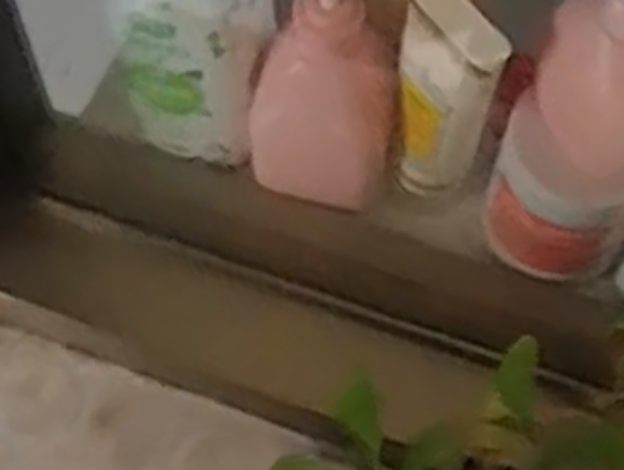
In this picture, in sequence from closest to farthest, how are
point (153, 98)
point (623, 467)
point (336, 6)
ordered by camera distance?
point (623, 467) < point (336, 6) < point (153, 98)

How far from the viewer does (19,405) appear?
57.6 centimetres

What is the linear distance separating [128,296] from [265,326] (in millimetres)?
69

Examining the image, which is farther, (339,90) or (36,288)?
(36,288)

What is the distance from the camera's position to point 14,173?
577 millimetres

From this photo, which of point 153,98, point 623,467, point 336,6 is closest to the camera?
point 623,467

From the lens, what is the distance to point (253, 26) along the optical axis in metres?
0.51

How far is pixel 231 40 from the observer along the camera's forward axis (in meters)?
0.50

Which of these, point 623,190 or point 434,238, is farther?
point 434,238

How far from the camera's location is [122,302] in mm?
591

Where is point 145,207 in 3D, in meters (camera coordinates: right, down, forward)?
(-0.082, -0.014, 0.587)

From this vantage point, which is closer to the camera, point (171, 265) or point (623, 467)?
point (623, 467)

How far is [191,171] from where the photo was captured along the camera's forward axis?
1.922 ft

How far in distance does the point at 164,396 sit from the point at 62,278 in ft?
0.25

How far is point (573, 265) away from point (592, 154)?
3.57 inches

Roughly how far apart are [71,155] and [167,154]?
46 millimetres

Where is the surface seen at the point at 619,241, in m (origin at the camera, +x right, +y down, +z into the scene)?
(0.140, 0.003, 0.544)

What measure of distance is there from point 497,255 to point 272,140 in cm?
12.1

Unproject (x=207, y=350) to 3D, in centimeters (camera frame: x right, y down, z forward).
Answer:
(-5.1, 5.6, 58.9)

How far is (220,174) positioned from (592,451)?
260 millimetres

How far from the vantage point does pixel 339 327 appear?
588mm

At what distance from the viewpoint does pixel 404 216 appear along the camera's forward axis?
576 mm

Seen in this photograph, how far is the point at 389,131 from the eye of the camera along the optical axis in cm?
54.4
